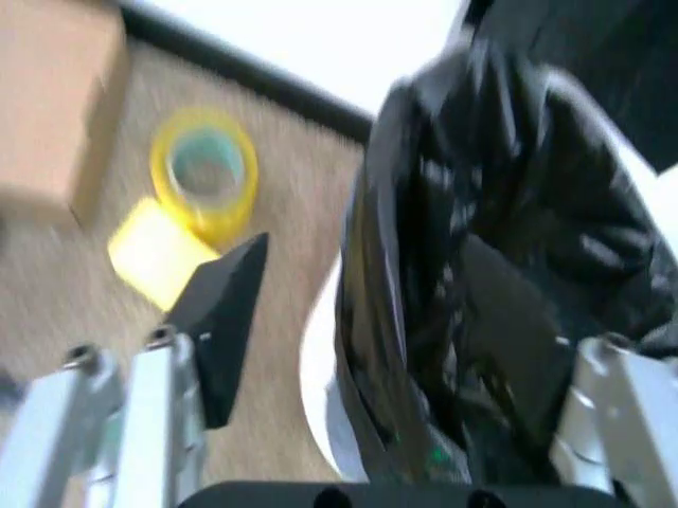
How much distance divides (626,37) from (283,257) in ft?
1.35

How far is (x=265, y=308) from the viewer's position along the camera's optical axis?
40.5cm

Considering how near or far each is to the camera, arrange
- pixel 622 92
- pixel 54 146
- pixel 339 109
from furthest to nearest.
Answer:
pixel 339 109 → pixel 622 92 → pixel 54 146

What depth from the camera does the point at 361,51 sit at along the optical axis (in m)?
0.43

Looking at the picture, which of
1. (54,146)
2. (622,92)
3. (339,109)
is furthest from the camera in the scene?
(339,109)

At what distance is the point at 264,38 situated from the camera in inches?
17.21

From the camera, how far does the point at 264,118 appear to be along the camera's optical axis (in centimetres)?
47.5

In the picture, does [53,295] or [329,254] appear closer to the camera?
[53,295]

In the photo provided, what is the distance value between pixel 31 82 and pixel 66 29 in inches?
2.28

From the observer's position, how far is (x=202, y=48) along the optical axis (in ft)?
1.47

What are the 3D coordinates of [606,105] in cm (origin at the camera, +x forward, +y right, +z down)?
(39.5, 31.4, -13.3)

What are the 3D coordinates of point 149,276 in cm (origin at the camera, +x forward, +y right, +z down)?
(34.6, -19.0, 1.5)

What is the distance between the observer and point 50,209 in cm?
32.6

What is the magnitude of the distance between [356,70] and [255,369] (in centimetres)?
31.1

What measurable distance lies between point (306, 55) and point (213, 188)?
0.585ft

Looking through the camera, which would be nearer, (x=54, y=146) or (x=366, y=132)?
(x=54, y=146)

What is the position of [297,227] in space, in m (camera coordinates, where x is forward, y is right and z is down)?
(0.450, -0.052, -0.030)

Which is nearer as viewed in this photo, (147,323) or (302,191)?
(147,323)

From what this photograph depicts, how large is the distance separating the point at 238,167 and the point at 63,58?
18.5cm

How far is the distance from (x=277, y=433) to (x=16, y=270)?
277mm

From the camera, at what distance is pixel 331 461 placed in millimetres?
369

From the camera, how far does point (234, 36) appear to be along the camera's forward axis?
44.0cm

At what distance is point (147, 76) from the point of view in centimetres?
42.8
